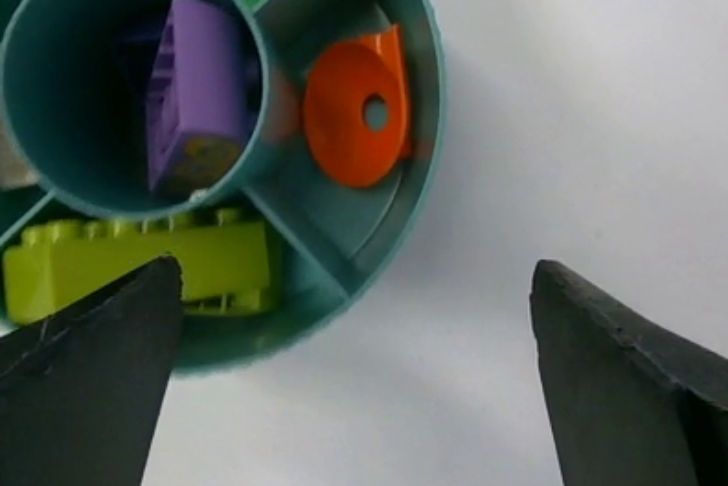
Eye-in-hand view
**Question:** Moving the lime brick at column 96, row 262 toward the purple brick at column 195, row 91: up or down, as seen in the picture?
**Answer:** Up.

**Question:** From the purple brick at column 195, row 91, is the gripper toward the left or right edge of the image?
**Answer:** Right.

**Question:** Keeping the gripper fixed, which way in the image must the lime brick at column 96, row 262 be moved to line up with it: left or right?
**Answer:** Right.

